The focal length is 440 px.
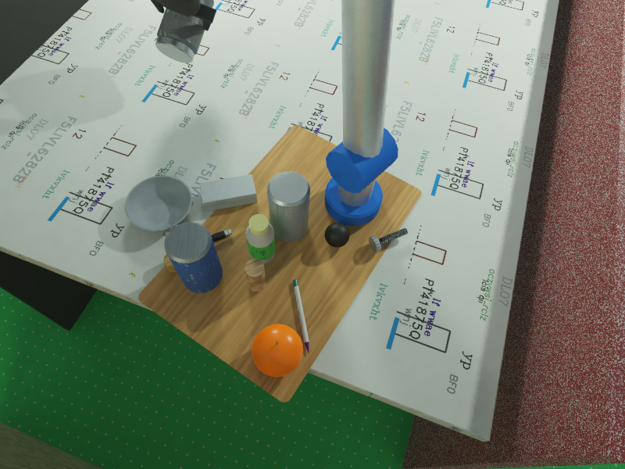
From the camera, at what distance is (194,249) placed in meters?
0.611

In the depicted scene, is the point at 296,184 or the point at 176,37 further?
the point at 176,37

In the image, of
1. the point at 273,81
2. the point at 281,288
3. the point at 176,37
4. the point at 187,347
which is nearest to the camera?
the point at 281,288

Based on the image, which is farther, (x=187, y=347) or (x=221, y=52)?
(x=187, y=347)

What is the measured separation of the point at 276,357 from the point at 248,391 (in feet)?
2.767

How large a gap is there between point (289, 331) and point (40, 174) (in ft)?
1.848

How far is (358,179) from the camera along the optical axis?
657 mm

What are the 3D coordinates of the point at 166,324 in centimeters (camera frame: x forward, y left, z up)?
(145.6, 48.5, -30.0)

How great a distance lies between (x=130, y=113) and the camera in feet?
2.919

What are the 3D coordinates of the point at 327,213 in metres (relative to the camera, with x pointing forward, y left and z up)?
(0.793, -0.028, 0.039)

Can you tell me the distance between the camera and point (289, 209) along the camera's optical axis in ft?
2.177

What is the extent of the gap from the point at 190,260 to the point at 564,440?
0.525 m

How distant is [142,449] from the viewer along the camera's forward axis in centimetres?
127.7

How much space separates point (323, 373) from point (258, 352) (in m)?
0.112

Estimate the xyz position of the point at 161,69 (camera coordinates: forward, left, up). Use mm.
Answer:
(955, 330, 360)

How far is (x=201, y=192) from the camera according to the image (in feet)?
2.520

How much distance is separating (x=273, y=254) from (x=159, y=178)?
0.252 metres

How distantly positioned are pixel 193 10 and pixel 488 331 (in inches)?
28.38

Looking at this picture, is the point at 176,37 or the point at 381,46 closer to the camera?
the point at 381,46

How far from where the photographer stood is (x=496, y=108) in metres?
0.940

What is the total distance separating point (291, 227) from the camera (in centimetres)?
71.2

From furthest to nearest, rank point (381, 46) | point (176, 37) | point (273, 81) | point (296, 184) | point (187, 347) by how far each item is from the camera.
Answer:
point (187, 347), point (273, 81), point (176, 37), point (296, 184), point (381, 46)

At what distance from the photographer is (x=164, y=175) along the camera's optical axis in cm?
82.0
